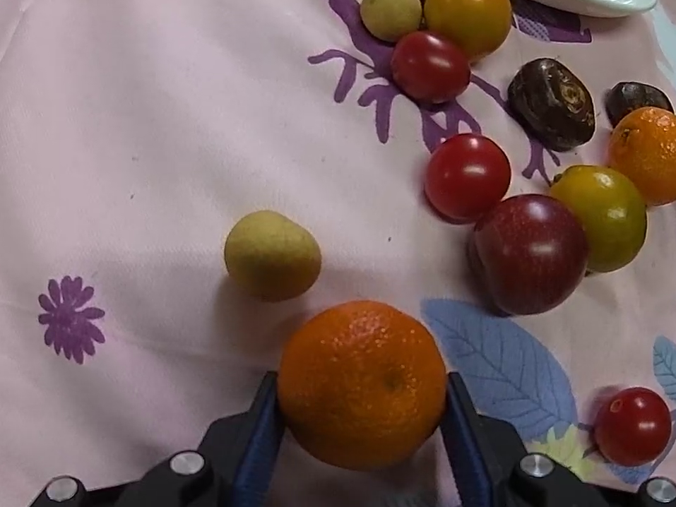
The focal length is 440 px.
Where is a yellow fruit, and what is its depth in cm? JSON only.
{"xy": [272, 255], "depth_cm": 11.8}
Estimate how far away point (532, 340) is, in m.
0.149
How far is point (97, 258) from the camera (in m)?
0.124
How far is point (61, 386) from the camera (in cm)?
10.9
